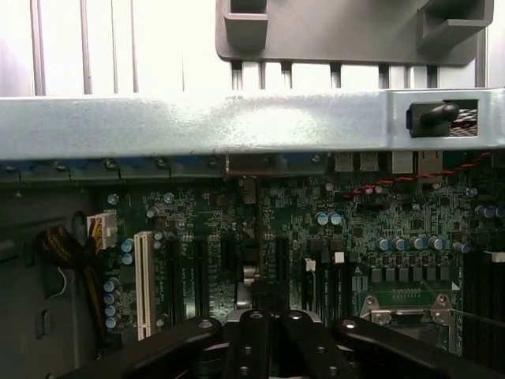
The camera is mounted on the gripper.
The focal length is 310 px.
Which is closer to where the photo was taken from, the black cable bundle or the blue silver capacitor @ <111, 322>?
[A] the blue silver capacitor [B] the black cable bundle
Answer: [B] the black cable bundle
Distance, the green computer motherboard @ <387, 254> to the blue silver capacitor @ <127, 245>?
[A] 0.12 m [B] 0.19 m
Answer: [B] 0.19 m
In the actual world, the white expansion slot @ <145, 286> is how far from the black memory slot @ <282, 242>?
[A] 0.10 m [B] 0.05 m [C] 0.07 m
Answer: [A] 0.10 m
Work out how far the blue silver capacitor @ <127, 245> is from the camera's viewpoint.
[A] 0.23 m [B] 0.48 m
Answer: [A] 0.23 m
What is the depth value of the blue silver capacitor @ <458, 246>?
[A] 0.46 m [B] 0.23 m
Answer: [B] 0.23 m
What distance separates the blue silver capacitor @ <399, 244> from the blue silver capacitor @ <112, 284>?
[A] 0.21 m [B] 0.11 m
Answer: [A] 0.21 m
